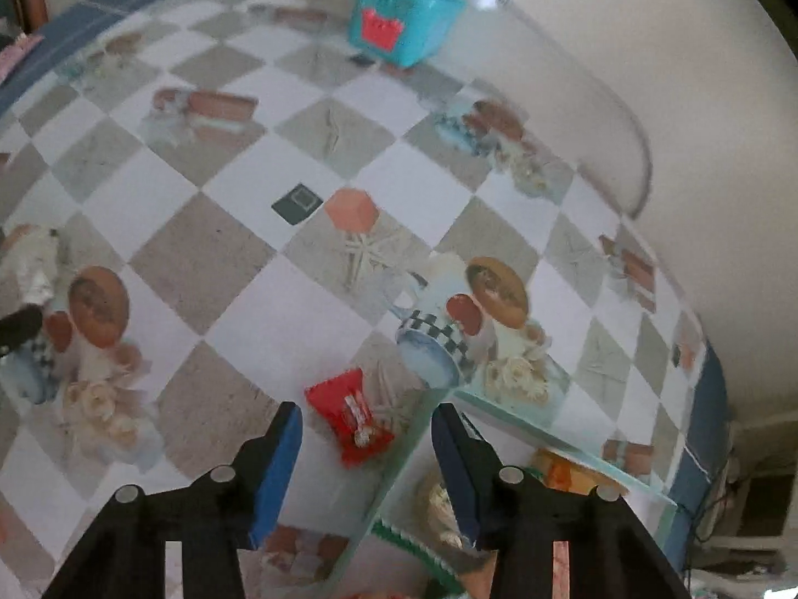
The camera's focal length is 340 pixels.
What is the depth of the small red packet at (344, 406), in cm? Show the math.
Actual size ~ 4.4 cm
Edge pixels: (331, 378), (369, 456)
Size in pixels = sqrt((369 - 331)**2 + (456 - 378)**2) = 87 px
Distance from the camera = focal length * actual size / size in pixels = 340 * 4.4 / 87 = 17.2 cm
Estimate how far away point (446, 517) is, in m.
0.136
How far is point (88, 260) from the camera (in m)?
0.149
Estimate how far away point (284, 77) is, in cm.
21.1
